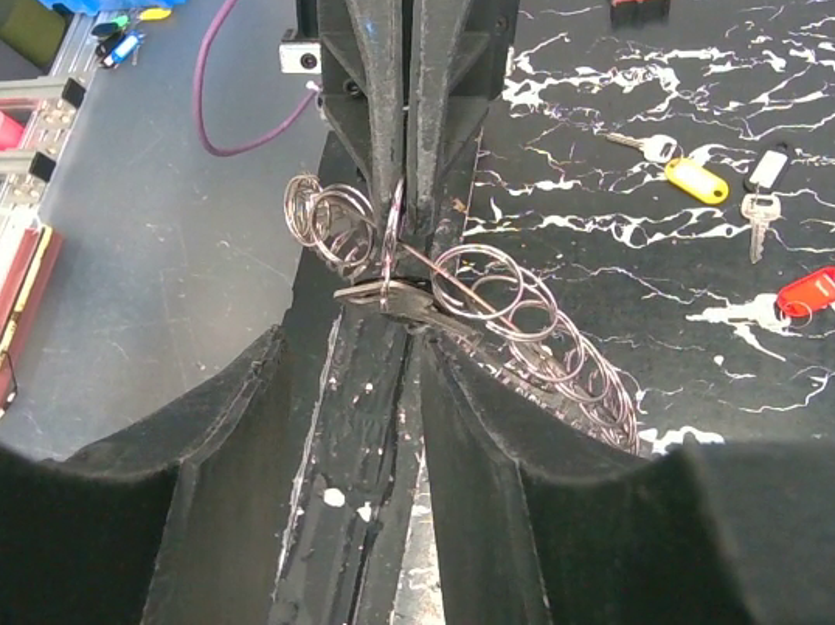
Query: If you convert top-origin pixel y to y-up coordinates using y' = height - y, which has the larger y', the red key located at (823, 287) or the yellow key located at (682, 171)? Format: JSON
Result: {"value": "the yellow key"}
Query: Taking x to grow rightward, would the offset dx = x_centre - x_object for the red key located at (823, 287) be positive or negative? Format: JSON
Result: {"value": "negative"}
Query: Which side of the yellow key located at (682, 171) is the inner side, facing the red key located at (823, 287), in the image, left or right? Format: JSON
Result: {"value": "right"}
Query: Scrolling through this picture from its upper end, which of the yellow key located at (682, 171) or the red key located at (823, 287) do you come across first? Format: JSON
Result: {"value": "the yellow key"}
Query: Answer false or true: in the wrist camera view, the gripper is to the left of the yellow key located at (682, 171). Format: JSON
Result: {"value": "true"}
